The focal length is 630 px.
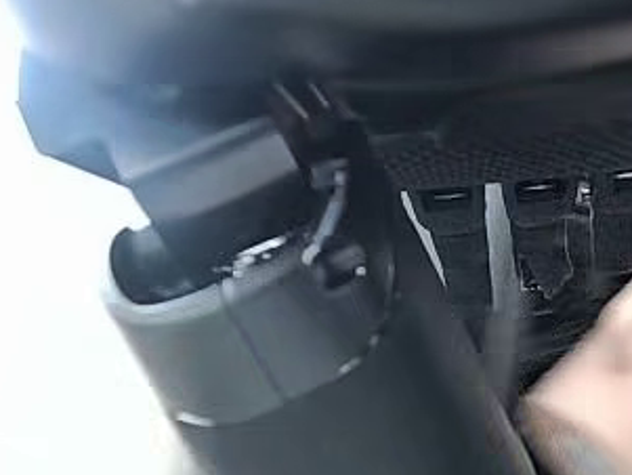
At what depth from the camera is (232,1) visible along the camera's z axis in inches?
2.08

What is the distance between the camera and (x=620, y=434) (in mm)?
237

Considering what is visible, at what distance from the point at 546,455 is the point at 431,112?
25.2cm

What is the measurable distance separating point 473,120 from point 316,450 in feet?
0.121

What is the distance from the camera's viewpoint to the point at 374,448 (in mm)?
60

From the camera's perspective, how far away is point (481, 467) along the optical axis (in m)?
0.063

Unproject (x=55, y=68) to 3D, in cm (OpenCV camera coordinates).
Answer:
(-2.1, -1.3, 6.2)

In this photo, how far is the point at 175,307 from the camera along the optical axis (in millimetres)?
59

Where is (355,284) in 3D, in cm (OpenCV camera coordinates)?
(0.4, 0.4, 5.7)

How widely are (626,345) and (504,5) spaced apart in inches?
9.56

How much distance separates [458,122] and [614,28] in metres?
0.020

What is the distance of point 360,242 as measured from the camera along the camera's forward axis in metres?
0.058

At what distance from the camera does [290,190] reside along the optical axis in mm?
58

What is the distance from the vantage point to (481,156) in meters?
0.077

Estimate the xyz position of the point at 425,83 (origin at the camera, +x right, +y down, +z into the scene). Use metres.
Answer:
(0.010, -0.013, 0.058)

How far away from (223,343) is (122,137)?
20 millimetres

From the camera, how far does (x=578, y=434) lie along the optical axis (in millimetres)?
246

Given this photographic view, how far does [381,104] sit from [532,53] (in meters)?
0.015
